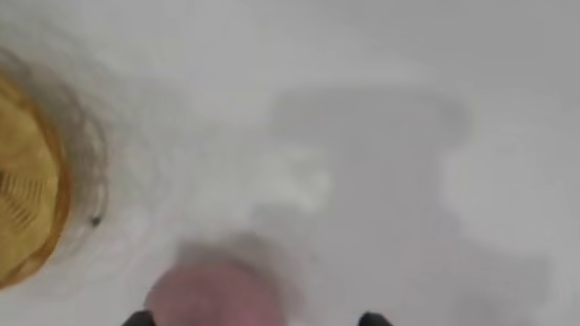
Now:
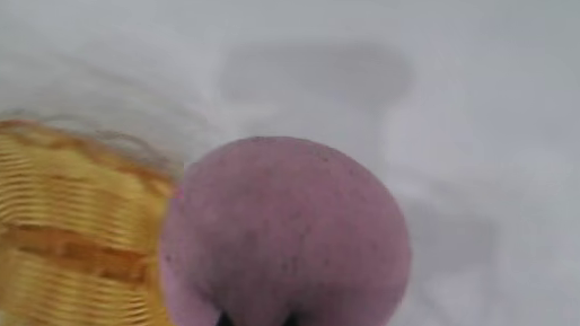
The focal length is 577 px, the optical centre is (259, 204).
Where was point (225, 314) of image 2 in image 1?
moved
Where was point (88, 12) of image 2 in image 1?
out of view
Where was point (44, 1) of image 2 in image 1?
out of view
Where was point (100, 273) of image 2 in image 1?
out of view
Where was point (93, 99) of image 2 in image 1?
out of view
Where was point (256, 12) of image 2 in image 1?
out of view
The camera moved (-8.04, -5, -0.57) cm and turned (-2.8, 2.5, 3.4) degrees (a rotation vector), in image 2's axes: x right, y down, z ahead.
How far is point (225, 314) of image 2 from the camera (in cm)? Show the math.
Match in image 1: it moved, so can't triangulate
Estimated depth ≈ 11.6 cm
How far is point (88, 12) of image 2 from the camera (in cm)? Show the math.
Match in image 1: out of view, so can't triangulate
Estimated depth ≈ 28.9 cm
